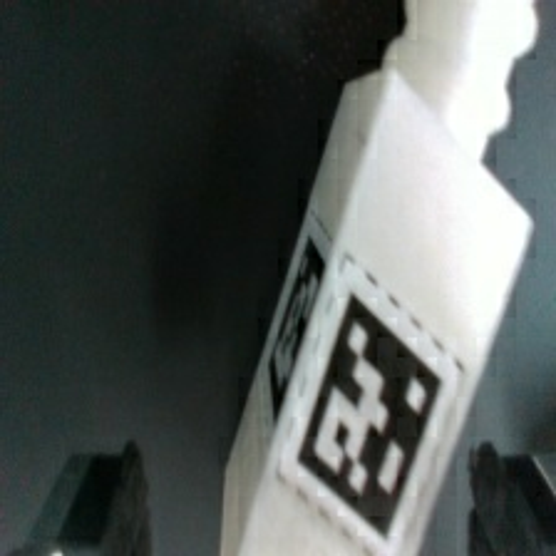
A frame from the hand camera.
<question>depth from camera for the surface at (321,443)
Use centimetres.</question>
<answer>7.1cm</answer>
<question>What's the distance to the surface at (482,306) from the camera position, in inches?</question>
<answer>2.8in</answer>
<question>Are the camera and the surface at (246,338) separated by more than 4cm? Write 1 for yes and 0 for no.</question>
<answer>1</answer>
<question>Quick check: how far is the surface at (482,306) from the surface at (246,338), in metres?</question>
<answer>0.053m</answer>
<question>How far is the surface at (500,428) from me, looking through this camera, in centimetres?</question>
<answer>10.7cm</answer>
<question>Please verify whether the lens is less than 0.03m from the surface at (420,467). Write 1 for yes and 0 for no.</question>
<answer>0</answer>
